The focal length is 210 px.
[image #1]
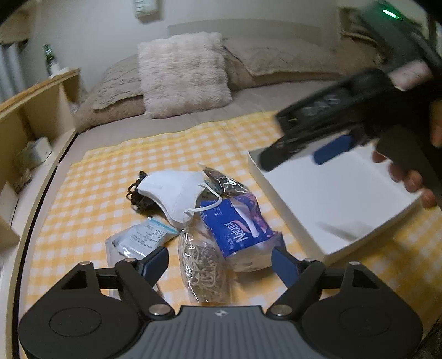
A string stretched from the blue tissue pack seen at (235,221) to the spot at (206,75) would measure 67 centimetres.
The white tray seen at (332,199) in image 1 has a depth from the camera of 36 centimetres.
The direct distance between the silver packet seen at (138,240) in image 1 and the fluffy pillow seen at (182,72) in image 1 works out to 67 centimetres.
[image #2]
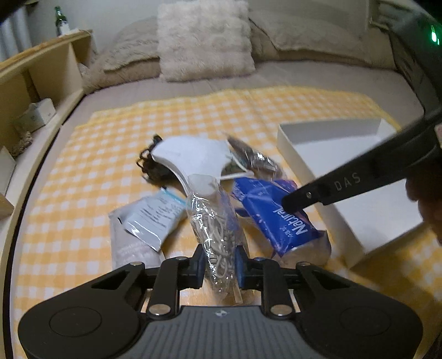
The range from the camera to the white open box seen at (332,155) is 36 centimetres.
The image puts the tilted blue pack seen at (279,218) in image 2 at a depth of 19 centimetres.
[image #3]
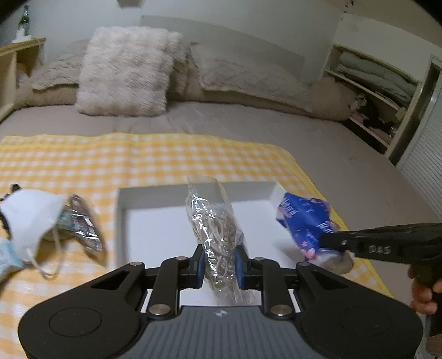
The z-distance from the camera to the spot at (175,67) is 73 centimetres.
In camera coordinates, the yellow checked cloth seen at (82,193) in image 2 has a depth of 31 centimetres.
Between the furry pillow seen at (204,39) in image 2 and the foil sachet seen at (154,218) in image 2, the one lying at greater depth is the furry pillow.
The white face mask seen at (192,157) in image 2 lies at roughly 29 centimetres from the camera.
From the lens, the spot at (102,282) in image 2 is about 7 centimetres away.
